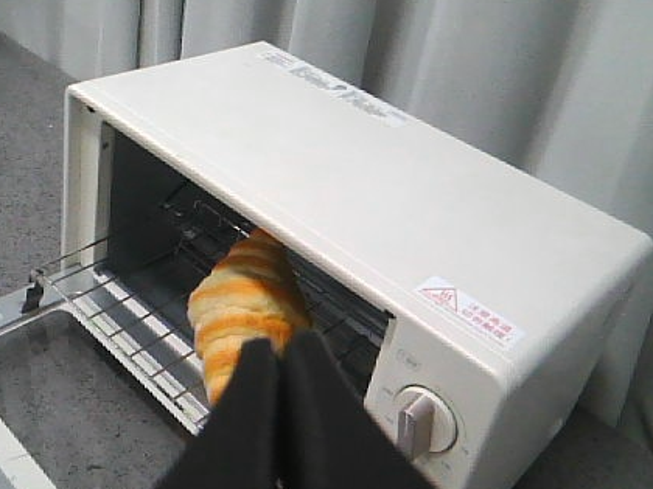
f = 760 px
**Depth to pixel (530, 121), please. Measure in millimeters.**
647 mm

**So how far away from us is pixel (363, 232) in this picture, in millimeters?**
442 mm

**Say which is more distant from the camera: pixel (171, 239) or pixel (83, 134).**
pixel (171, 239)

**What distance is pixel (193, 165) from the camera at, in millimeters?**
468 mm

**At what distance from the camera does pixel (336, 129) appear, in millimeters?**
543 mm

**Quick check: how far is pixel (336, 129) from pixel (171, 239), in millimeters?**
195 mm

**How far is pixel (66, 399) from me, looking through this camera, in millimeters?**
556 mm

